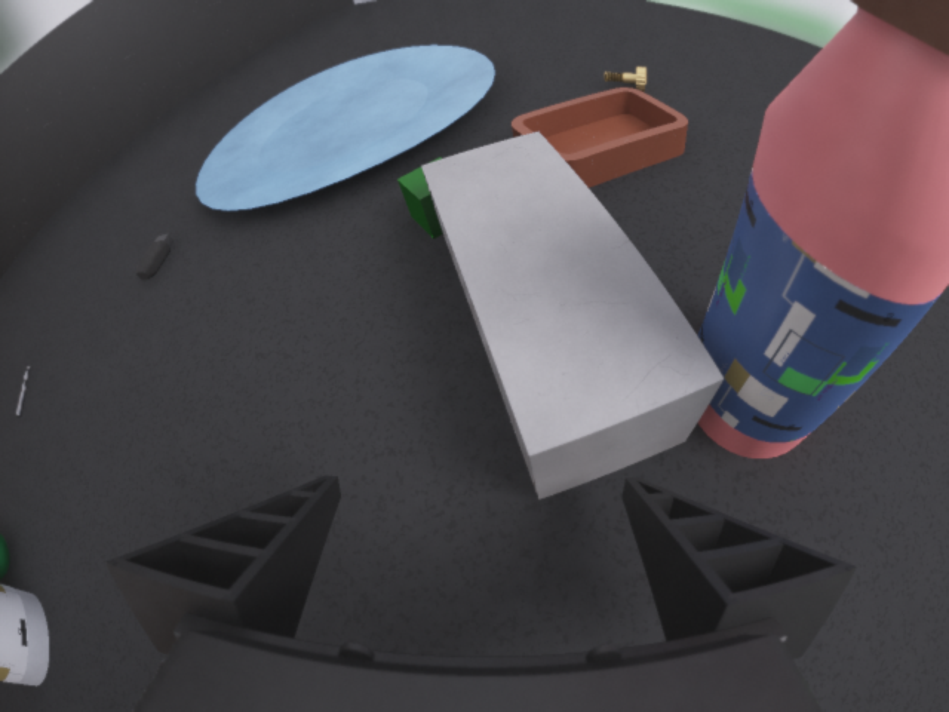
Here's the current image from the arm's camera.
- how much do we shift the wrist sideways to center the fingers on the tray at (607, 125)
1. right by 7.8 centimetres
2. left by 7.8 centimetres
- 1.
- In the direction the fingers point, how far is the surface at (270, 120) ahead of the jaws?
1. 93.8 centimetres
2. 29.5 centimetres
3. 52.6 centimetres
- 2.
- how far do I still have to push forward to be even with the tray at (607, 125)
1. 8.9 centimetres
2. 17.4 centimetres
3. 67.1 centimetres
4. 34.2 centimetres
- 2.
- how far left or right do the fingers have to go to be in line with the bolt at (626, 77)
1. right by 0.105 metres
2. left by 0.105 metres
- 1.
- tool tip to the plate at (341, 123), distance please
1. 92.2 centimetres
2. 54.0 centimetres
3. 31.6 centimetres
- 3.
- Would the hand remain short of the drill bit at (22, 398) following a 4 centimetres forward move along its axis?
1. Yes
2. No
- 1.
